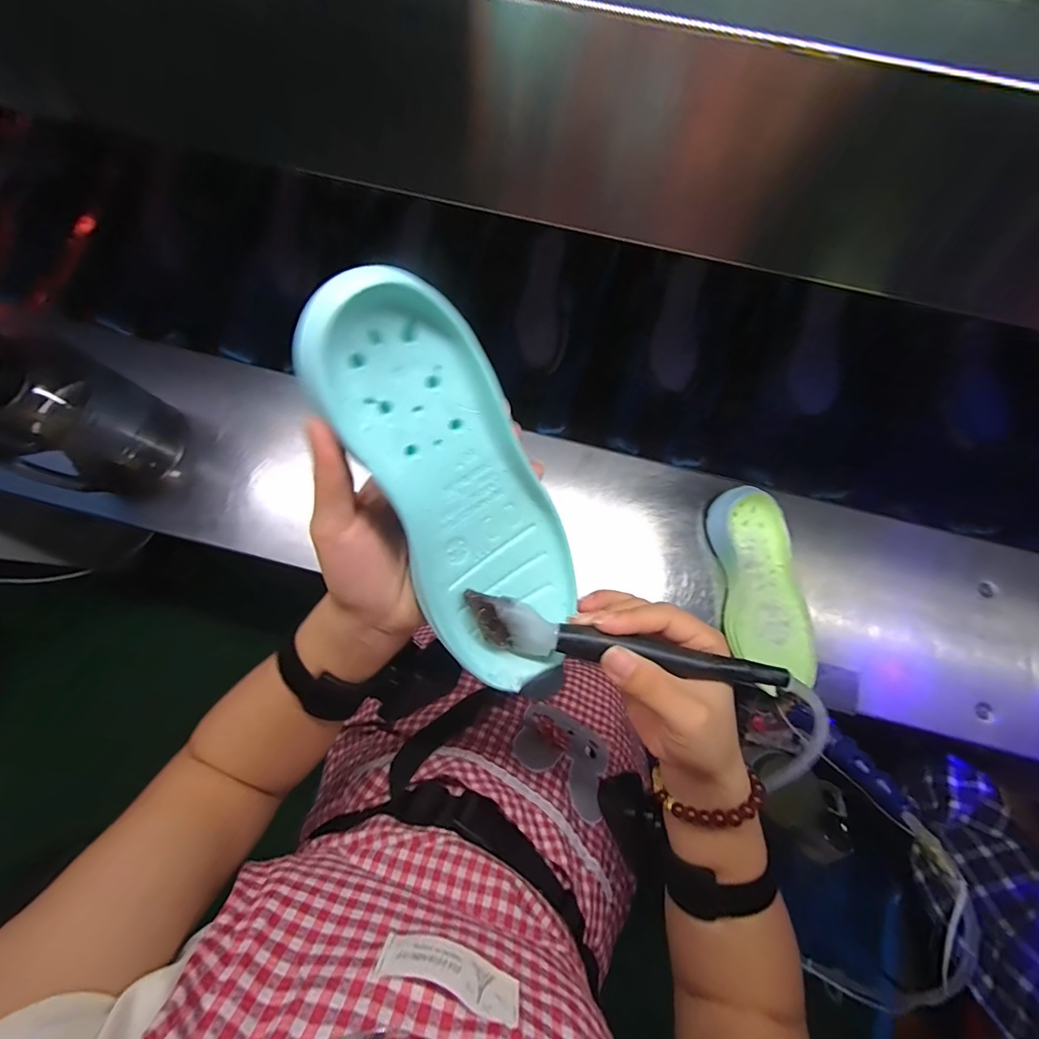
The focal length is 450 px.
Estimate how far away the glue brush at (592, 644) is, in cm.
23.7
